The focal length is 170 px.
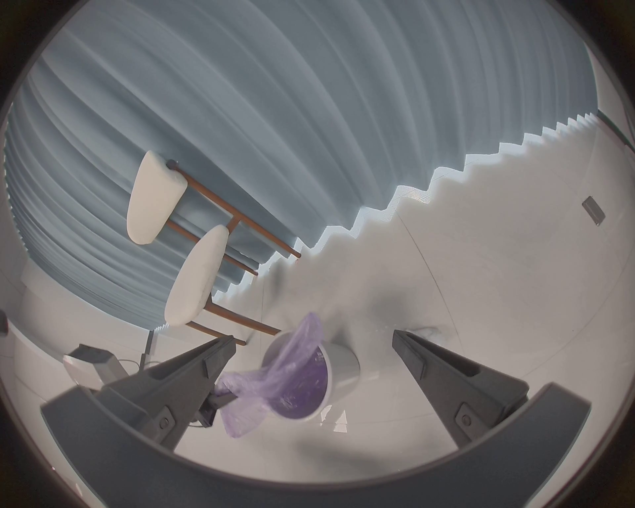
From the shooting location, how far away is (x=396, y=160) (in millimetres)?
591

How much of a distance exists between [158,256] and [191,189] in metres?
0.487

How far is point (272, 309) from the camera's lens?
32.99 inches

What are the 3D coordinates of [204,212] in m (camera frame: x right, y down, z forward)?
(-0.525, -0.199, 0.705)

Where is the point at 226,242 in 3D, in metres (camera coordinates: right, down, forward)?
(-0.295, -0.039, 0.522)

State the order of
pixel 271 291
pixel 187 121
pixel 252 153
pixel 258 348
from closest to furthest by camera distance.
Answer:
pixel 187 121 → pixel 252 153 → pixel 258 348 → pixel 271 291

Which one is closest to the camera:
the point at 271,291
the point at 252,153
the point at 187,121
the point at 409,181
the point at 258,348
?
the point at 187,121

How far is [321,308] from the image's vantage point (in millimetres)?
684

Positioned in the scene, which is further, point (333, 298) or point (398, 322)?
point (333, 298)

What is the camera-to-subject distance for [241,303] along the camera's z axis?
3.344 ft

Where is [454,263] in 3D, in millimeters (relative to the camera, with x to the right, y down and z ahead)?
(451, 29, 465)

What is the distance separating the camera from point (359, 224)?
0.783m

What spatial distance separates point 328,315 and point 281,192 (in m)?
0.520

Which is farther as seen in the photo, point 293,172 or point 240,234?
point 240,234

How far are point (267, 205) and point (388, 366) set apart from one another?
696 millimetres

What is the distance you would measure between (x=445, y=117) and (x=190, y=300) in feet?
3.299

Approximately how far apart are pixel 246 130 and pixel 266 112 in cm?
11.8

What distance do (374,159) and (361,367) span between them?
70.7cm

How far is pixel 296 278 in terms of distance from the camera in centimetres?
85.0

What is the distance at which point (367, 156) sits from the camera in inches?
20.38

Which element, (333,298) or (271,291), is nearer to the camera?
(333,298)

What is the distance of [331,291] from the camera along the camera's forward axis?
0.698 meters

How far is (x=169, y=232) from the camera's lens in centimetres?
71.5
